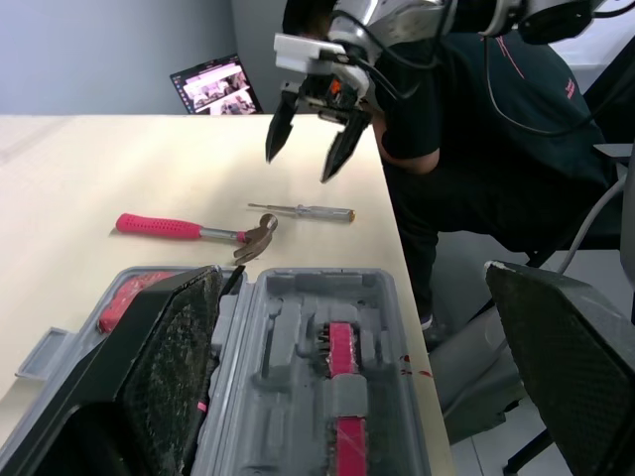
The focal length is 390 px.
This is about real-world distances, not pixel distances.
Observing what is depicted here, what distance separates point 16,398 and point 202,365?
0.262 meters

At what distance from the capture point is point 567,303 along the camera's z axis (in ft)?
0.235

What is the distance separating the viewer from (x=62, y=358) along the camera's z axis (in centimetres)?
26.9

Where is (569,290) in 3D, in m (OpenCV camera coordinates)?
(0.046, 0.009, 0.074)

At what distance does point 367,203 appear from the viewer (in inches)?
18.18

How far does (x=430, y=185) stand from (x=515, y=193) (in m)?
0.178

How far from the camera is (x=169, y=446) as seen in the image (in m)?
0.068

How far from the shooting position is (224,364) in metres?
0.261

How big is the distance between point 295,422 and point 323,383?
0.031m

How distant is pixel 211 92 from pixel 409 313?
2.977 ft

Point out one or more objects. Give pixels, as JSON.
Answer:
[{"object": "person", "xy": [475, 110]}]

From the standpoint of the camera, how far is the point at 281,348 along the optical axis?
0.279 metres

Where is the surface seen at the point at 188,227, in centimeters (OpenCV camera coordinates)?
(-14.7, -1.5, 41.4)

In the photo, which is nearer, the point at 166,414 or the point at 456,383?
the point at 166,414

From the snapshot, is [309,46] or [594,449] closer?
[594,449]

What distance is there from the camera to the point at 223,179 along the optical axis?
0.519 m

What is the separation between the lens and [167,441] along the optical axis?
0.067m

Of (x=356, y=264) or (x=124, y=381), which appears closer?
(x=124, y=381)
